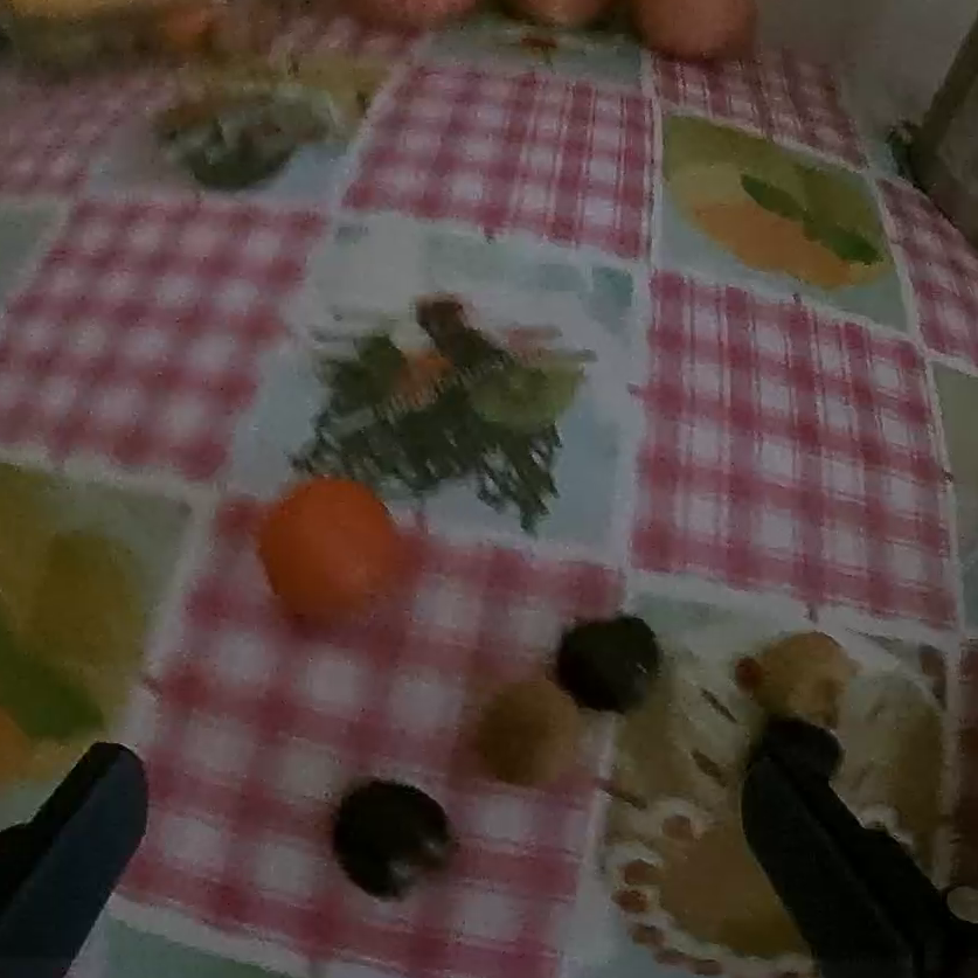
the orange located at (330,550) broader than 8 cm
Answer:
nope
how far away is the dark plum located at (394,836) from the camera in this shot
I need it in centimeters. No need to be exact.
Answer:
Roughly 16 cm from the viewpoint.
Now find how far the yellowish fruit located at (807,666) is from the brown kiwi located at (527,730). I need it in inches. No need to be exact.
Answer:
3 in
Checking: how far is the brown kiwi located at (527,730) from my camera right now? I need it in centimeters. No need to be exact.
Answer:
17 cm, roughly.
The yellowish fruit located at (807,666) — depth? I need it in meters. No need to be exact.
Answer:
The camera is 0.18 m from the yellowish fruit located at (807,666).
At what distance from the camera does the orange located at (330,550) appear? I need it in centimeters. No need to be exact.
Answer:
The camera is 18 cm from the orange located at (330,550).
